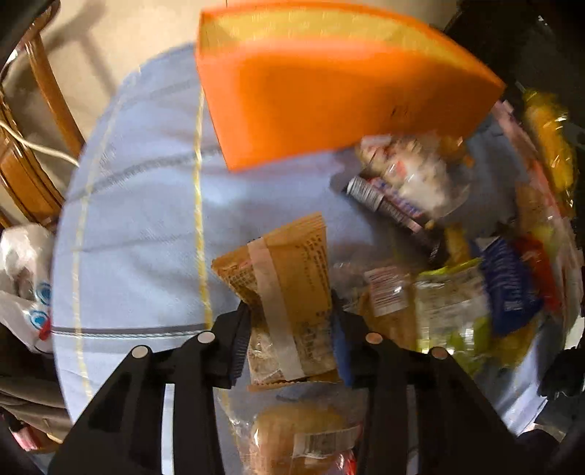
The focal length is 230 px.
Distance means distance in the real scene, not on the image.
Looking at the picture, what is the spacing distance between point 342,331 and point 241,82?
14.5 centimetres

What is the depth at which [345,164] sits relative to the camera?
21.0 cm

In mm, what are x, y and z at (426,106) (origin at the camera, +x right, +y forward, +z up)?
(130, 154, 127)

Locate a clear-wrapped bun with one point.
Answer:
(304,431)

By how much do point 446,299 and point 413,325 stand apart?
0.030 metres

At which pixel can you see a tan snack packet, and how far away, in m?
(289,292), 0.102 m

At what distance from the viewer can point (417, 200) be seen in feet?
0.543

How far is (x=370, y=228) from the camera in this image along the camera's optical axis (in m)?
0.188

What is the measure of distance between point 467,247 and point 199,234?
9.00 inches

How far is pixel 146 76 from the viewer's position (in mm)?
280

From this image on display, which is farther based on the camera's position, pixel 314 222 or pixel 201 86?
pixel 201 86

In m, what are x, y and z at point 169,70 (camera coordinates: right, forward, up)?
(-0.222, 0.280, 0.317)

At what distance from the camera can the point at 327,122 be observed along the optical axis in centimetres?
16.3

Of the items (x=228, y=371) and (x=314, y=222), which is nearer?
(x=228, y=371)

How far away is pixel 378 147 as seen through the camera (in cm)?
18.3

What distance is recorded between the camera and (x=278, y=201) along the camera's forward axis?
7.66 inches

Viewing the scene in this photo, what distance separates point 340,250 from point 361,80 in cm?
13.5

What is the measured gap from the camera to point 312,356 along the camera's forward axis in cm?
10.1

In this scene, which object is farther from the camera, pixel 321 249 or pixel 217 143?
pixel 217 143

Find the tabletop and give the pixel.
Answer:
(146, 219)
